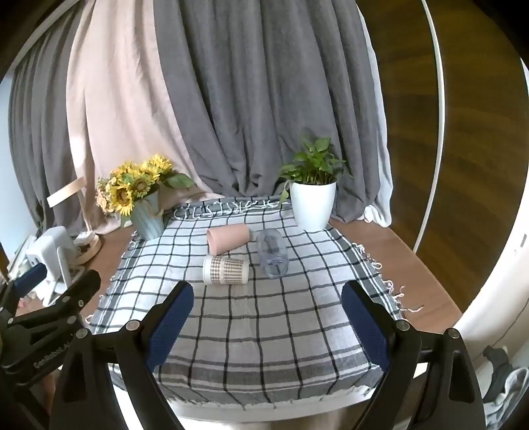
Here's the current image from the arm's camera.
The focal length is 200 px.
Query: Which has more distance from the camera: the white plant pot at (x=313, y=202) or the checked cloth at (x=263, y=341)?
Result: the white plant pot
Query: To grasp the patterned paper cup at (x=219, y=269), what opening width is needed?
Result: 0.063 metres
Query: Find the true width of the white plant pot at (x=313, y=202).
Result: 0.120 metres
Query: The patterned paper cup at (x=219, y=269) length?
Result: 0.100 metres
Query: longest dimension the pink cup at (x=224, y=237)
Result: 0.121 metres
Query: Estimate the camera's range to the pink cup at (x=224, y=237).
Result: 0.523 metres
